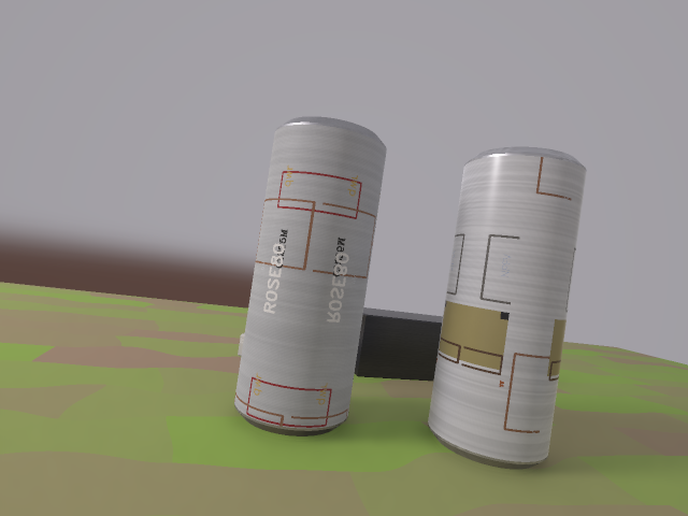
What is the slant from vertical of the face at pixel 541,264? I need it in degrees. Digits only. 0
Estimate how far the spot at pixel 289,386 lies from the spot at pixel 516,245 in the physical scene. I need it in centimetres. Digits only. 10.9
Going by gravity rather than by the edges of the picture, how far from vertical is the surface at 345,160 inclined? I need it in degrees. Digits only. 0
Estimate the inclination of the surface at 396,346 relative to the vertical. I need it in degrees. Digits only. 0
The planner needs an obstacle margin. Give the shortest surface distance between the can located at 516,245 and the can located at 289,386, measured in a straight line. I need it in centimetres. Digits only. 3.8
